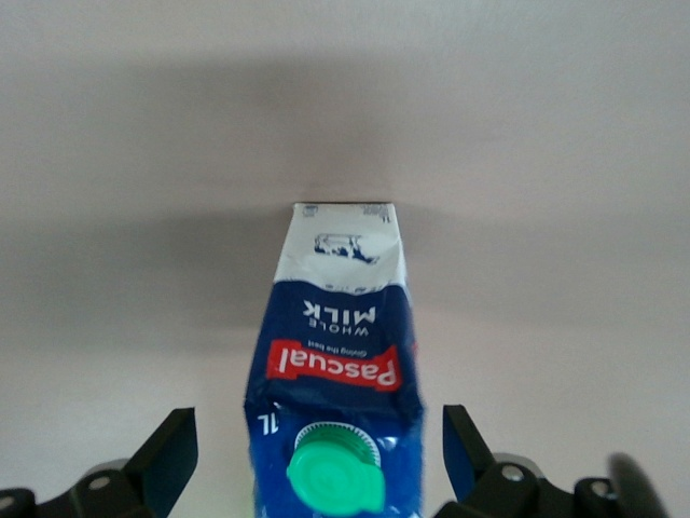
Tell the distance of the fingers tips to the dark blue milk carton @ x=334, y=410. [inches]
Around 0.3 in.
